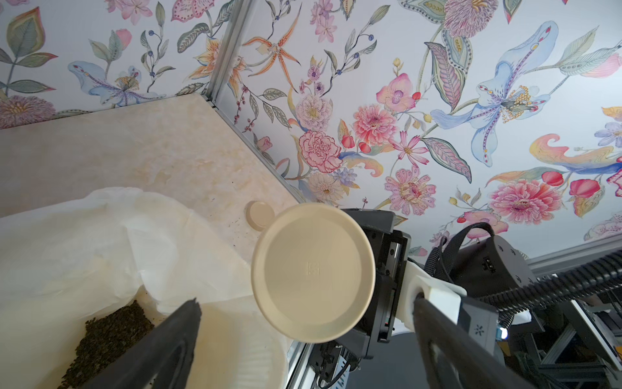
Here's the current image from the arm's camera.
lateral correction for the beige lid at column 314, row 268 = Right 0.4 centimetres.
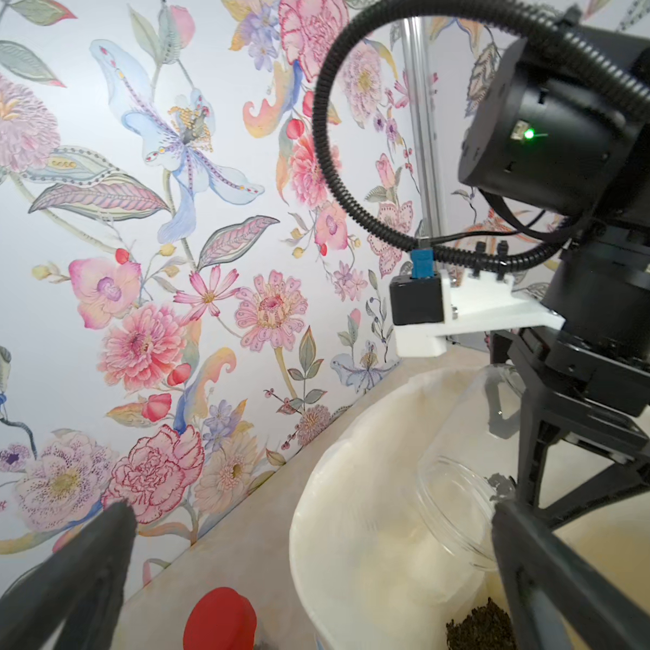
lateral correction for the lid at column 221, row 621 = Left 9.4 centimetres.
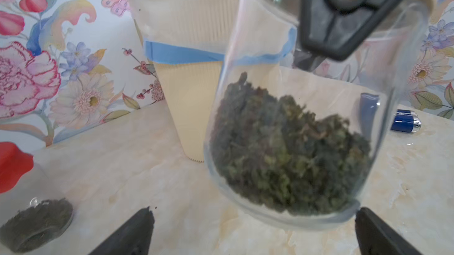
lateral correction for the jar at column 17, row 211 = Left 29.0 centimetres.
